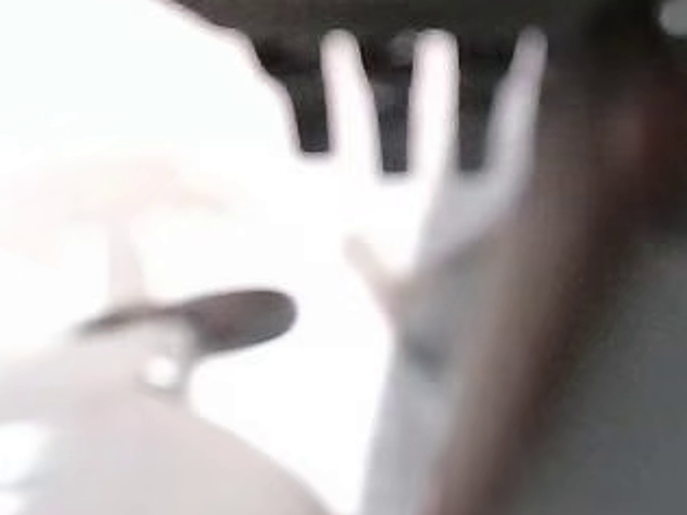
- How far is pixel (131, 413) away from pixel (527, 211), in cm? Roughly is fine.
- 21 cm.
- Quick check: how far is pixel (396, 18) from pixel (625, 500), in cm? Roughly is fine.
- 7 cm.
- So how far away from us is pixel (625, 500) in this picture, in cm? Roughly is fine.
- 8 cm.
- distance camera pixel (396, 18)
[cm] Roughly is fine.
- 6 cm.
